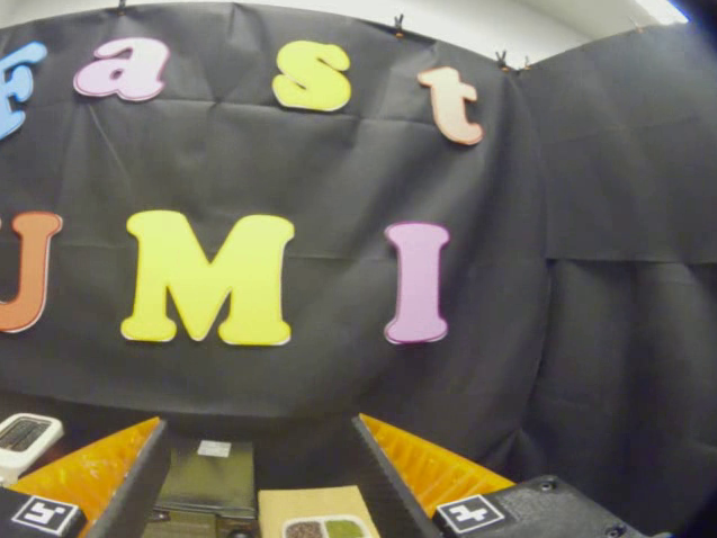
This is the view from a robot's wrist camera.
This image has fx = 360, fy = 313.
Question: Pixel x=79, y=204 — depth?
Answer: 57.1 cm.

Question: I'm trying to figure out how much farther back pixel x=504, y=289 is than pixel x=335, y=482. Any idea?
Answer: 14.5 cm.

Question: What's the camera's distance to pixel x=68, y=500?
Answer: 5.4 cm.

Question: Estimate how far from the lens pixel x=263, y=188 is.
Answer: 72.1 cm.

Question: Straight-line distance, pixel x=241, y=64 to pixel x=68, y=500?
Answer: 93.0 cm.

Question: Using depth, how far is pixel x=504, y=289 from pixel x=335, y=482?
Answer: 67.3 cm.

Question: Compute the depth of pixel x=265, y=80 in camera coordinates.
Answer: 72.4 cm.

